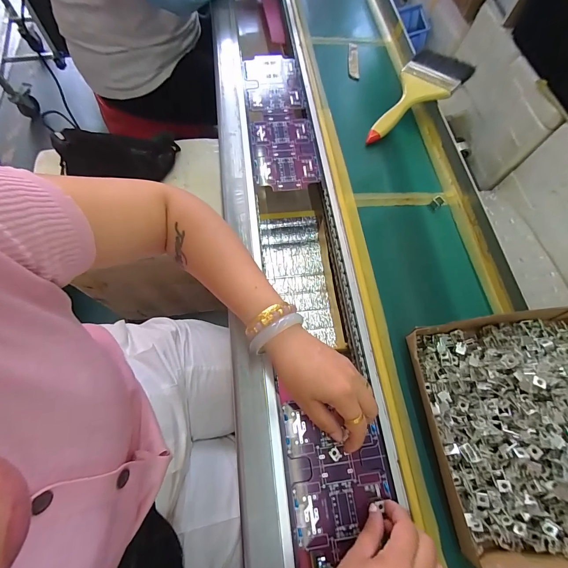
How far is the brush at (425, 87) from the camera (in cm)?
50.4
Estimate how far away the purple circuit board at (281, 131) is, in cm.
53.4
